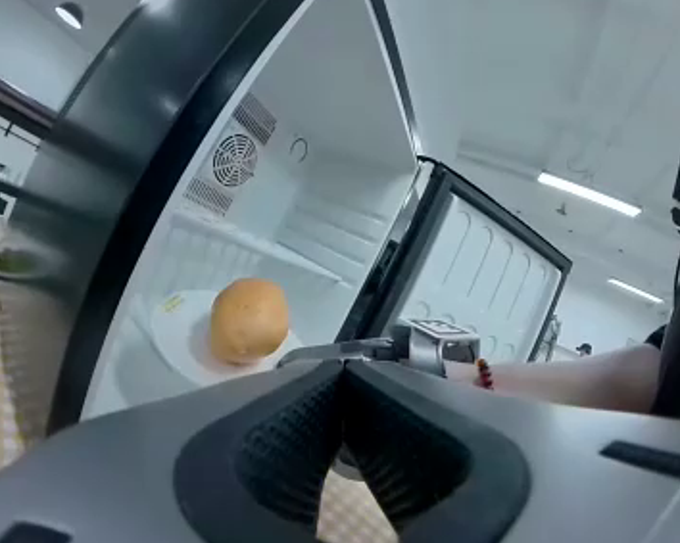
(1) Straight-line distance, pixel column 287, row 246 to pixel column 481, row 47?
(A) 880 mm
(B) 3129 mm
(C) 1659 mm
(D) 467 mm
Solution: B
(2) Straight-line distance, pixel column 515, row 48 to pixel column 419, row 212?
(A) 13212 mm
(B) 2981 mm
(C) 27815 mm
(D) 6275 mm
Solution: B
(3) Straight-line distance, pixel column 364, row 125 to pixel column 421, row 204?
(A) 337 mm
(B) 167 mm
Solution: B
(4) Tell me the distance from the viewpoint to pixel column 515, row 48.
(A) 985 mm
(B) 2024 mm
Solution: B
(5) I'd like the distance from the camera to pixel column 481, row 47.
(A) 2193 mm
(B) 3547 mm
Solution: A
